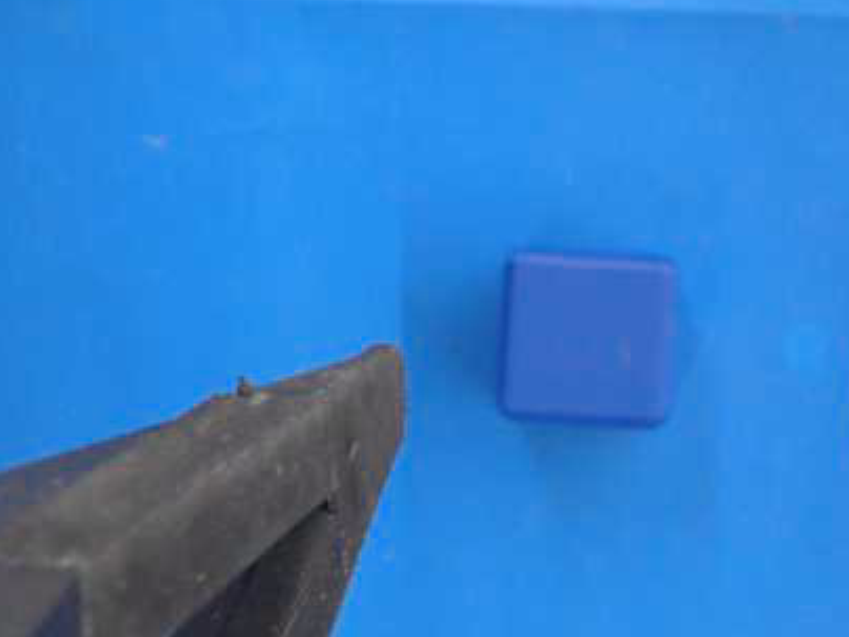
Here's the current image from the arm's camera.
the blue block width estimate (cm)	4
